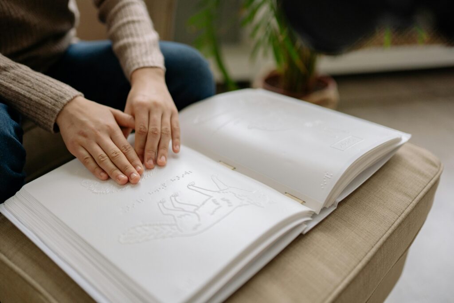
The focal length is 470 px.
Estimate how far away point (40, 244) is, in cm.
45.9
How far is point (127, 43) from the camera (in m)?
0.667
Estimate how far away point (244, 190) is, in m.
0.503
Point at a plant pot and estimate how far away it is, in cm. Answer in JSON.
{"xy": [314, 96], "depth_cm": 101.5}
